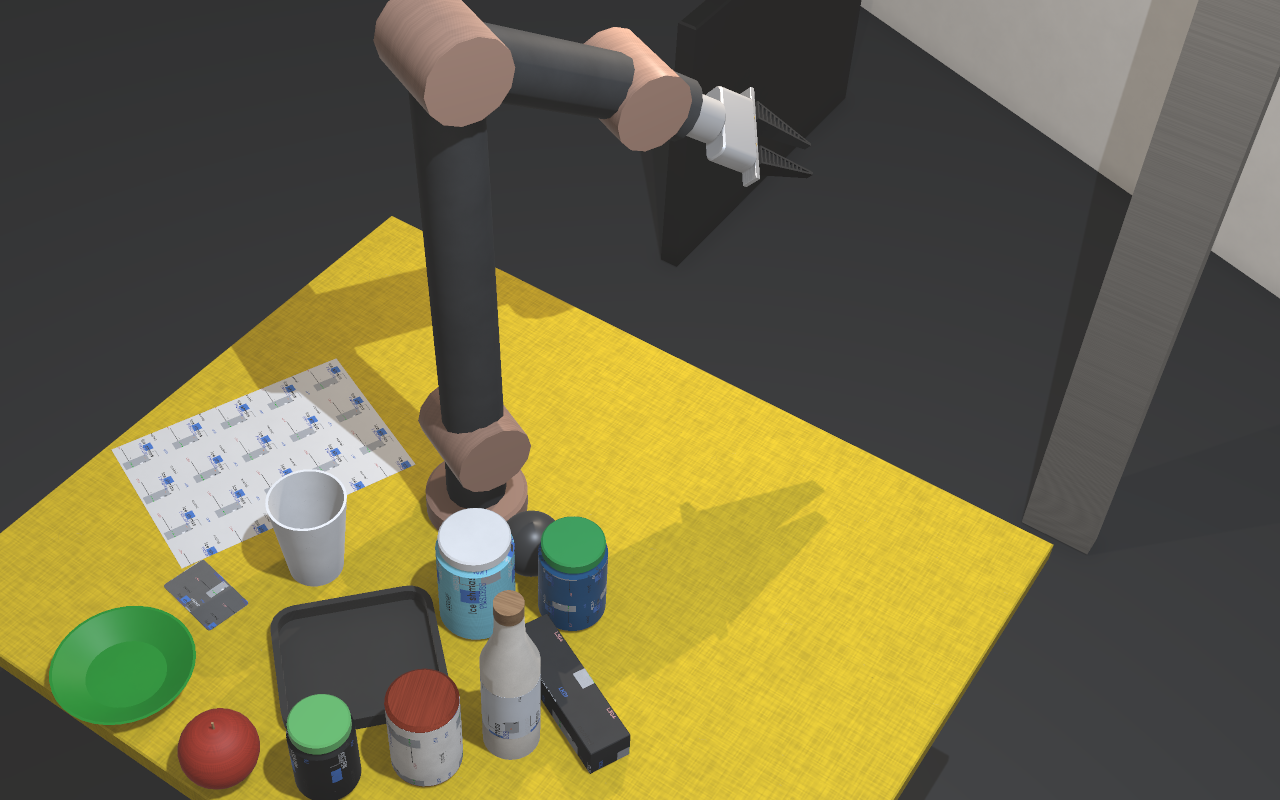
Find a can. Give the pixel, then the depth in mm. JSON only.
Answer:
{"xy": [424, 727], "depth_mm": 1585}

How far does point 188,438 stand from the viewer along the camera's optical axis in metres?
1.972

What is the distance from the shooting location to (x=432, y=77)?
4.587 feet

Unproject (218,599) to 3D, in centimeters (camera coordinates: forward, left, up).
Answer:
(181.1, 46.7, -22.1)

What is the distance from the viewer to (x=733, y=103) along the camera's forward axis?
1.766 meters

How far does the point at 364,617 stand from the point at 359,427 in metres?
0.288

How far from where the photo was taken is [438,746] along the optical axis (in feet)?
5.287

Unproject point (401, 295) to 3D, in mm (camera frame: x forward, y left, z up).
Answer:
(2162, 316, 138)

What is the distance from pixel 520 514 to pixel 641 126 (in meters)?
0.458

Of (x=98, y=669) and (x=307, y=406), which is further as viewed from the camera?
(x=307, y=406)

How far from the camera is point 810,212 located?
371.4 cm

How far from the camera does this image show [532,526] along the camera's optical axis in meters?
1.808

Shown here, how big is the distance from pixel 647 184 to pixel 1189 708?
167.0 cm

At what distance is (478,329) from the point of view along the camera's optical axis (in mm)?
1664

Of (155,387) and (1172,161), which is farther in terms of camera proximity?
(155,387)

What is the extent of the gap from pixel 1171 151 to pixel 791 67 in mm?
1319

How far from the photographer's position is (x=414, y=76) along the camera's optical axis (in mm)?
1413

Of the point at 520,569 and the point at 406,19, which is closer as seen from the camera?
the point at 406,19
